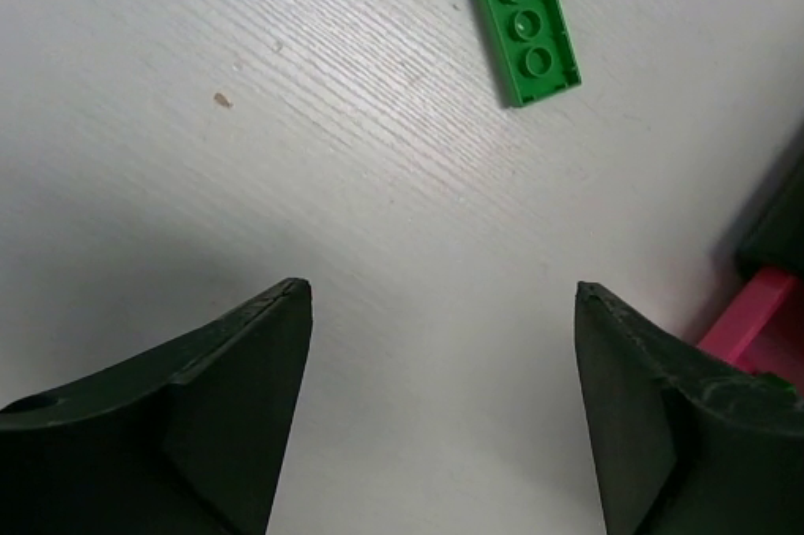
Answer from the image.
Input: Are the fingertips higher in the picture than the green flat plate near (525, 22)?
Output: no
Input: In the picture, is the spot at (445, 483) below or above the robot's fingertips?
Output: below
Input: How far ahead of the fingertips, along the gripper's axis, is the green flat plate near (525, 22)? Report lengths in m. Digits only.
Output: 0.155
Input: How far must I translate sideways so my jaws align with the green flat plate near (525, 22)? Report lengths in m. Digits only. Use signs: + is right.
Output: +0.031
